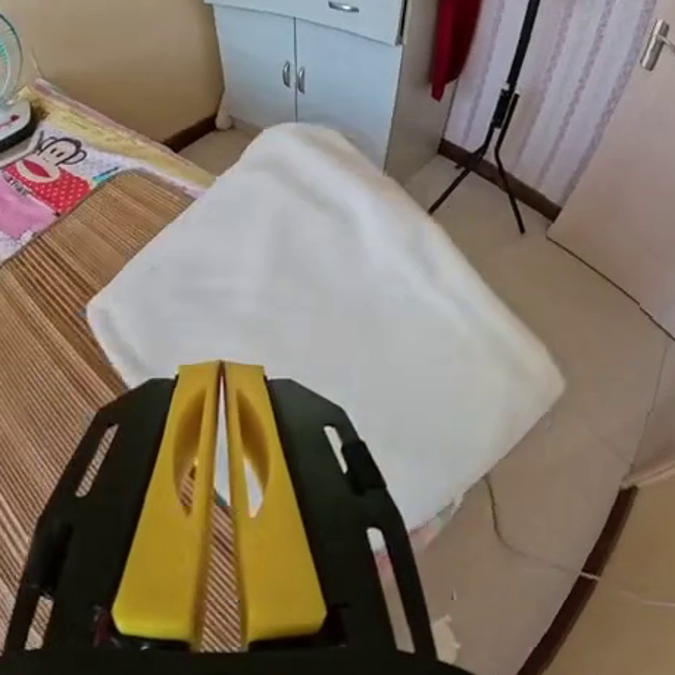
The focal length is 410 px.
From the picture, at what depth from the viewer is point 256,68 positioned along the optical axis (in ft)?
5.578

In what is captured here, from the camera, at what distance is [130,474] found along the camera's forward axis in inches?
2.85

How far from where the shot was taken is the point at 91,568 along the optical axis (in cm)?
5.3

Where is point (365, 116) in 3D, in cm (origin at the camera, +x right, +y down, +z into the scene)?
(15.7, -88.6, 159.8)

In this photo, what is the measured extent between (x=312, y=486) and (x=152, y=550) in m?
0.034

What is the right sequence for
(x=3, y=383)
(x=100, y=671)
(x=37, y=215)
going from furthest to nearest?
(x=37, y=215) → (x=3, y=383) → (x=100, y=671)

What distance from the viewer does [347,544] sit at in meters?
0.070

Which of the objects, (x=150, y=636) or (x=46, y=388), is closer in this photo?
(x=150, y=636)

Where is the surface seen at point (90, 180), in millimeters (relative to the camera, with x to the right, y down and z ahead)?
(-525, -372, 779)

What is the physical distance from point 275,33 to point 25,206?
4.386 feet

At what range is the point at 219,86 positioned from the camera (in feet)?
6.149

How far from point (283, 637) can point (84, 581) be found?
3.4 cm

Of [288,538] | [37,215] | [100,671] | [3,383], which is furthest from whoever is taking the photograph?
[37,215]

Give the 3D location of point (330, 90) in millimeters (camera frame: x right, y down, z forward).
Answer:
(27, -1020, 1594)

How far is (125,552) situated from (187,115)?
2.209m

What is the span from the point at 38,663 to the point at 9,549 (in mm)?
584

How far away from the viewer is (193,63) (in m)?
1.658

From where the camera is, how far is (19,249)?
25.98 inches

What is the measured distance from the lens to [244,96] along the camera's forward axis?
1865mm

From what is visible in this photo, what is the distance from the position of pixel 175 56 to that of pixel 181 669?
2.113m

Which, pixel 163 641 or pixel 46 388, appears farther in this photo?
pixel 46 388

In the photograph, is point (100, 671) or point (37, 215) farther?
point (37, 215)

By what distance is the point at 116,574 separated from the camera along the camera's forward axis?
2.13 inches
